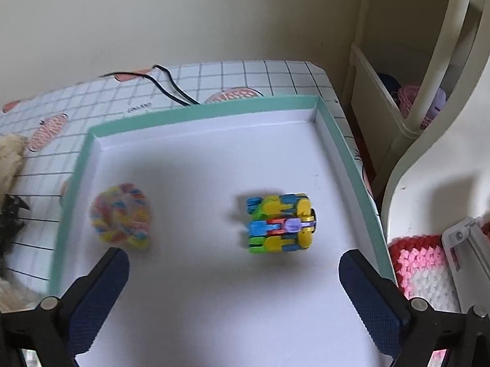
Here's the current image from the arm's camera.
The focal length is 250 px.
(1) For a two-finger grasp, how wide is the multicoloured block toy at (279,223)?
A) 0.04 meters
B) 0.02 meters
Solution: A
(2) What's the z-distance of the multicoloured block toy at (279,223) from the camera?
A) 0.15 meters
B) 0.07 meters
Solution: A
